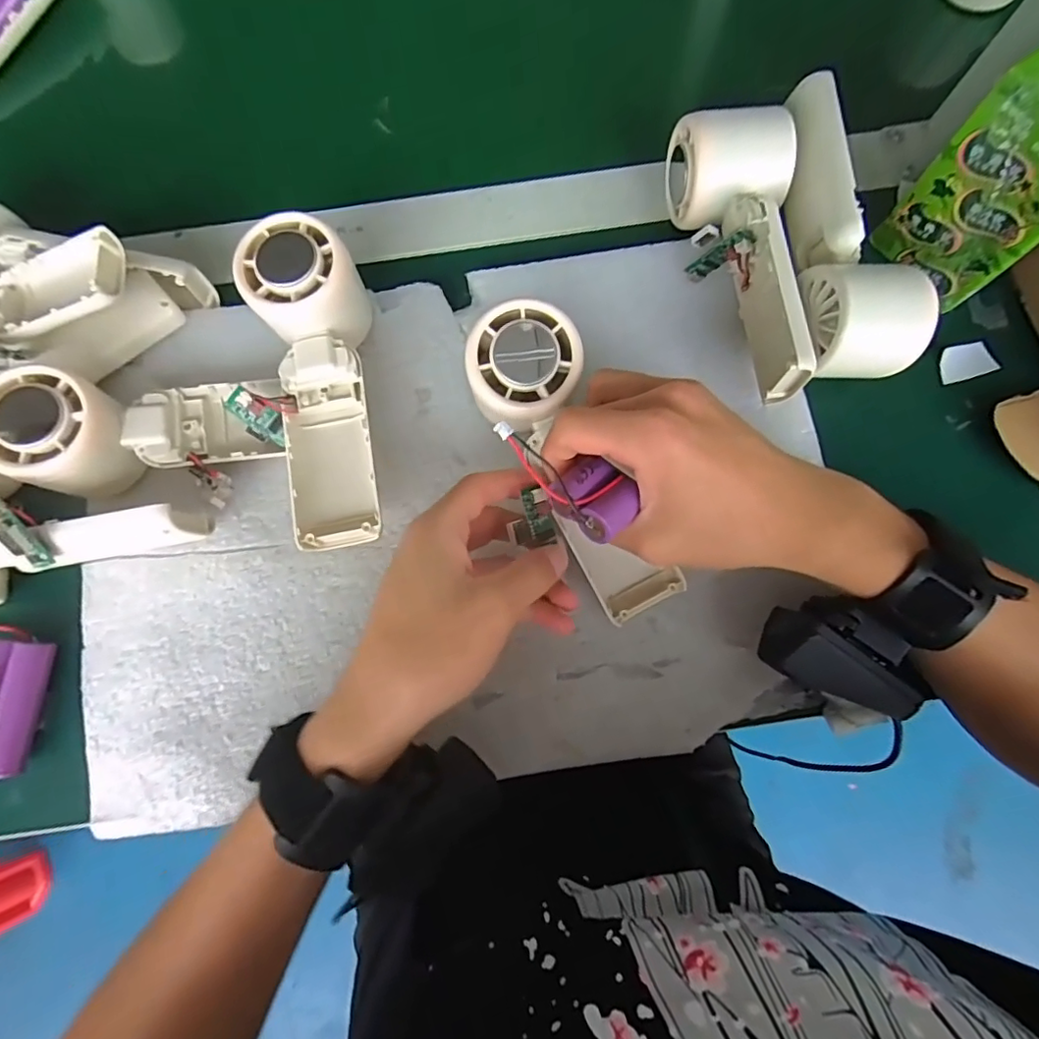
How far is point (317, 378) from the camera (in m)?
0.264
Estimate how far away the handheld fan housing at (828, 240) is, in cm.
30.4
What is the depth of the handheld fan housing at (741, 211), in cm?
30.4
